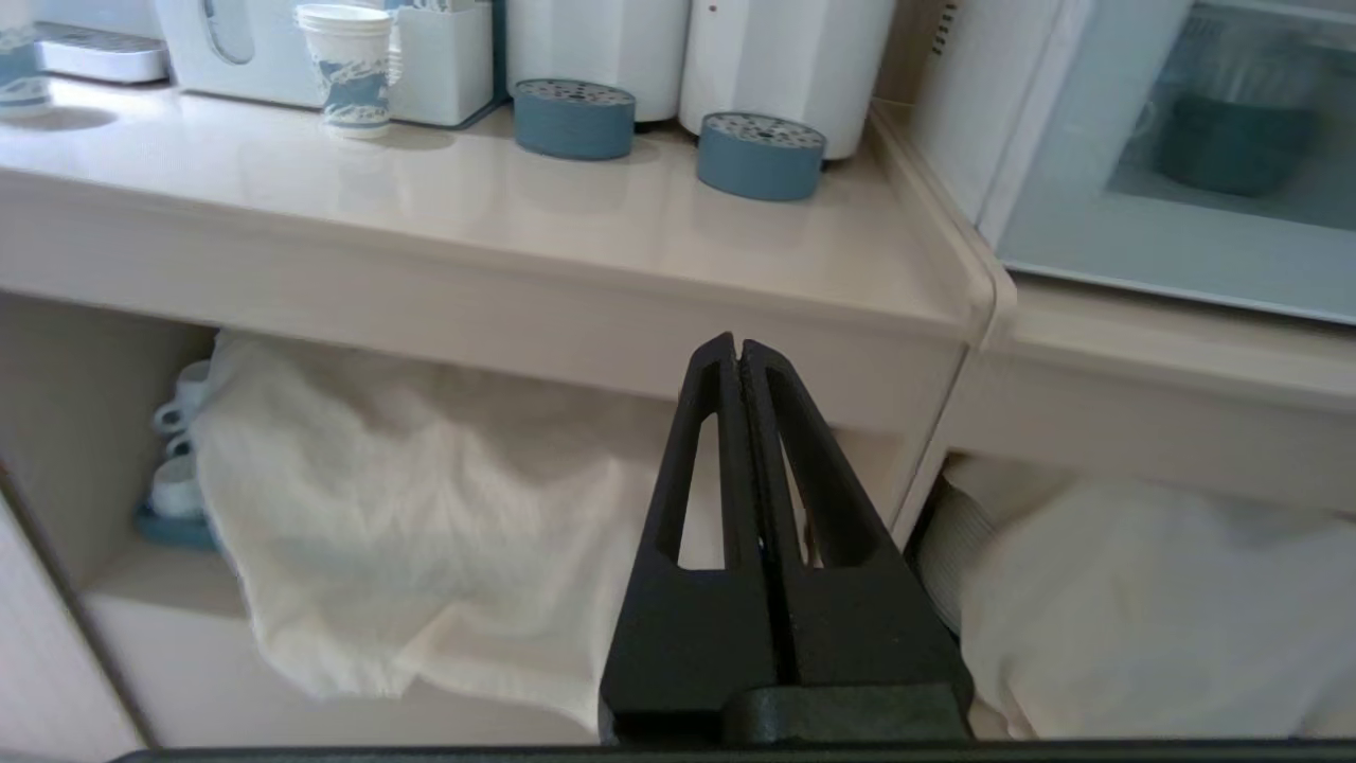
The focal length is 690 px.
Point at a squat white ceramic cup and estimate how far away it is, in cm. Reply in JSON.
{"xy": [176, 496], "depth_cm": 79.3}
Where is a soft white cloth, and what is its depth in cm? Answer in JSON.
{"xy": [426, 489], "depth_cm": 73.8}
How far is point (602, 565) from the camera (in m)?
0.726
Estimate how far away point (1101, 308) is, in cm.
51.7
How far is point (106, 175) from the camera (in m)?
0.481
